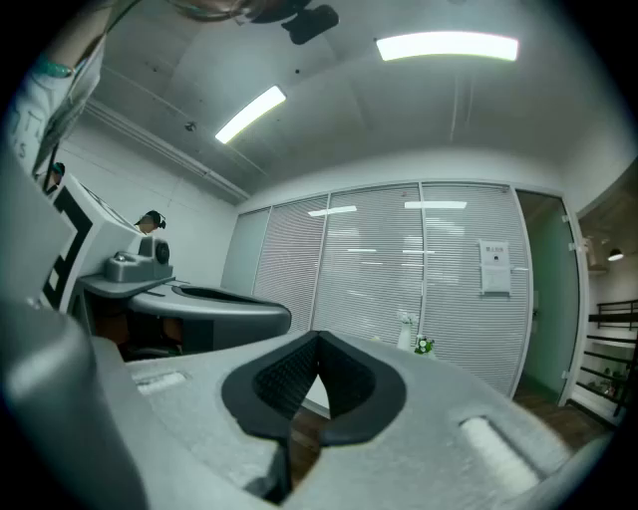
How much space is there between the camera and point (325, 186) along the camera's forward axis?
6.780 ft

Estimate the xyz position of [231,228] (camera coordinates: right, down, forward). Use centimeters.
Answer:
(-198.1, -60.5, 303.3)

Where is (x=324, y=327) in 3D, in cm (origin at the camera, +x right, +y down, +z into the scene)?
(3.7, 78.5, 156.3)

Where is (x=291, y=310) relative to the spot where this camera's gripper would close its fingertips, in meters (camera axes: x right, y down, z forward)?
(-0.362, 0.631, 1.702)

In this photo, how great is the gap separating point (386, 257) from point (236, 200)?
3.391 metres

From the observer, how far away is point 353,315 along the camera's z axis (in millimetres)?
1462

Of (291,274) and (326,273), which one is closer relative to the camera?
(326,273)

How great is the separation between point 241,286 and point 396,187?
2.744m

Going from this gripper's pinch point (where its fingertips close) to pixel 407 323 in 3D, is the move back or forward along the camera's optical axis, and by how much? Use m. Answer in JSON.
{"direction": "forward", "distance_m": 0.830}

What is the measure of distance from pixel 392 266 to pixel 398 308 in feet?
1.344

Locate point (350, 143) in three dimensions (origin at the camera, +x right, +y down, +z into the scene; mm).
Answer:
(474, -1816, 2091)

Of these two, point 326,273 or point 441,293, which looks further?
point 326,273

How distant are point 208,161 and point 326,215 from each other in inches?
108.14

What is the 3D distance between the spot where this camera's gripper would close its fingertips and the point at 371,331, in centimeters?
149.2

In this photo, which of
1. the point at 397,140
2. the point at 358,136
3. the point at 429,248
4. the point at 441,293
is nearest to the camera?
the point at 441,293

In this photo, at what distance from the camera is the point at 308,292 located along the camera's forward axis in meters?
1.760

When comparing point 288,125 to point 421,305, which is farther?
point 288,125

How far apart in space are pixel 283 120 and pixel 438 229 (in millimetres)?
2845

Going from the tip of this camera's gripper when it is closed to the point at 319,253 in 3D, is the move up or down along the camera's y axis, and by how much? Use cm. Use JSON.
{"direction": "up", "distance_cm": 8.1}

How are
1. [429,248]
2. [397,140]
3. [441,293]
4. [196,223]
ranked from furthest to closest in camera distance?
[196,223] > [397,140] > [429,248] > [441,293]

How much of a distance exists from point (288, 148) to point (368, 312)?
314.1 centimetres

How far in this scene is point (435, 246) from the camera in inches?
49.49

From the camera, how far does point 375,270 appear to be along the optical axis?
1.484m

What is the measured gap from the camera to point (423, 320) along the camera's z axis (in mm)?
1141

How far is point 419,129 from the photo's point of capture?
1590 millimetres

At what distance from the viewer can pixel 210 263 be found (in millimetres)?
2631

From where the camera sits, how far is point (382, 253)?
1494 mm
